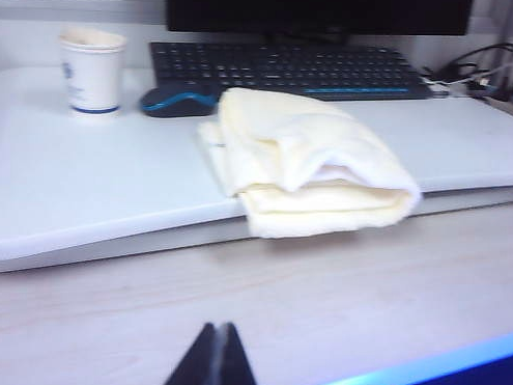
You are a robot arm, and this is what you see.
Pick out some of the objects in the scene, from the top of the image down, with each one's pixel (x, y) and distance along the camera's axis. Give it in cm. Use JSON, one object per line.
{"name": "white paper cup", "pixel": [92, 60], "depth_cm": 51.5}
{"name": "black keyboard", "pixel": [326, 73], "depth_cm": 73.8}
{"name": "black computer mouse", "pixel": [186, 99], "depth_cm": 58.5}
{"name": "white cloth", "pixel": [297, 166], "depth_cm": 40.7}

